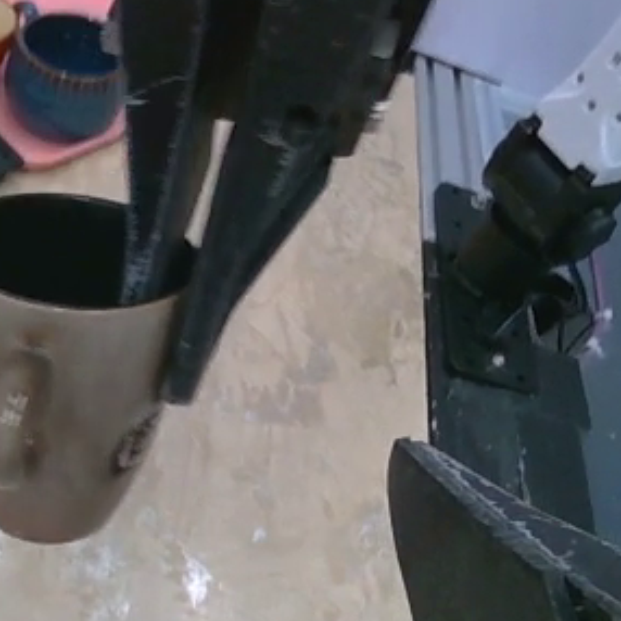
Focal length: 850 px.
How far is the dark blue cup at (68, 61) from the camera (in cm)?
60.9
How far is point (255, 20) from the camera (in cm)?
17.1
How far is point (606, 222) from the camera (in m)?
0.541
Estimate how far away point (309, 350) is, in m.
0.565
